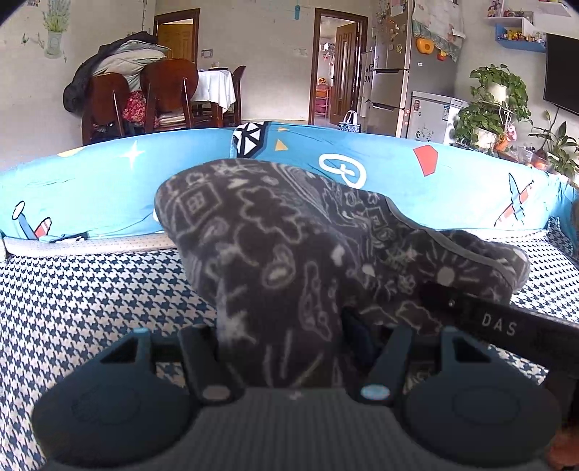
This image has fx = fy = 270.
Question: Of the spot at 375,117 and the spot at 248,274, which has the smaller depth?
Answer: The spot at 248,274

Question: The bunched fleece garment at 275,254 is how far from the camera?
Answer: About 4 inches

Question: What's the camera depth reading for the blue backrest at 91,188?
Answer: About 15 inches

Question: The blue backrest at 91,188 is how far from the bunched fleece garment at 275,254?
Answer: About 18 inches

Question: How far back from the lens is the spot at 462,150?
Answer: About 18 inches

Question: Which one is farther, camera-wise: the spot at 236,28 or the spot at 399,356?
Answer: The spot at 236,28

